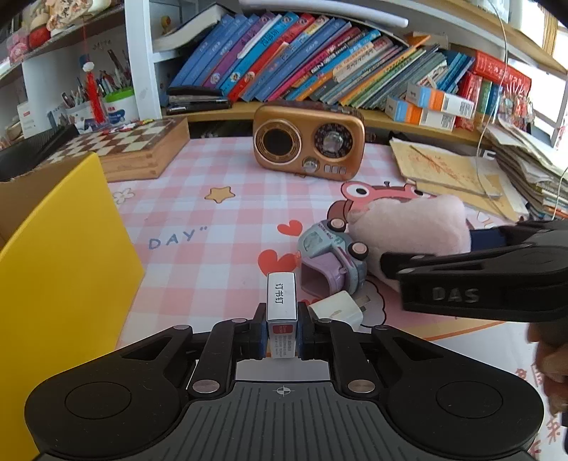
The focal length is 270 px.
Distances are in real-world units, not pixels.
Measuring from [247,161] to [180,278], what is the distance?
0.701 feet

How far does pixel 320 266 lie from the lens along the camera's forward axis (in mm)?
181

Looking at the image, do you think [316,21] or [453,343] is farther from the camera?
[316,21]

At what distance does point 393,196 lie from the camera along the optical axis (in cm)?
31.1

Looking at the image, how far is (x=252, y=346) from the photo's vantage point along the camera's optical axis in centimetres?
9.6

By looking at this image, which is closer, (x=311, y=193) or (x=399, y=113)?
(x=311, y=193)

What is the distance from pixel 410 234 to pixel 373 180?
19.1 centimetres

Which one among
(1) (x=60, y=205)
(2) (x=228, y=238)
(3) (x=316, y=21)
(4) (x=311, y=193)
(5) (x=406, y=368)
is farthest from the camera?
(3) (x=316, y=21)

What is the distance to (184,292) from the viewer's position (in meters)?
0.203

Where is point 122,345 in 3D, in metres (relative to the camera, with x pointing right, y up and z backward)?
(-0.123, -0.076, -0.163)

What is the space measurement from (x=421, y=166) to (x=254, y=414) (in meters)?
0.413

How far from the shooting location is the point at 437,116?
419 mm

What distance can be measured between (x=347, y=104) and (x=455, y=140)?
23.9 cm

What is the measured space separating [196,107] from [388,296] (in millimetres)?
452

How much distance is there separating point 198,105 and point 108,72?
403 millimetres

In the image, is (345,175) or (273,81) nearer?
(345,175)

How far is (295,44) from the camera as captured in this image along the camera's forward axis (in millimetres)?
390

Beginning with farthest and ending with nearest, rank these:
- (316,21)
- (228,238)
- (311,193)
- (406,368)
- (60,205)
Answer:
(316,21) → (311,193) → (228,238) → (60,205) → (406,368)

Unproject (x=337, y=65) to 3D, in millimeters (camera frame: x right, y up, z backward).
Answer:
(101, 345, -416)

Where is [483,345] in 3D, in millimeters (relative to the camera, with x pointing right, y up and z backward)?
(167, -84, -165)

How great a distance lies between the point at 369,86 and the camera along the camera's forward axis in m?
0.440

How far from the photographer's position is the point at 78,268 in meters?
0.125

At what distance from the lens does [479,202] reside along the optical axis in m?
0.311
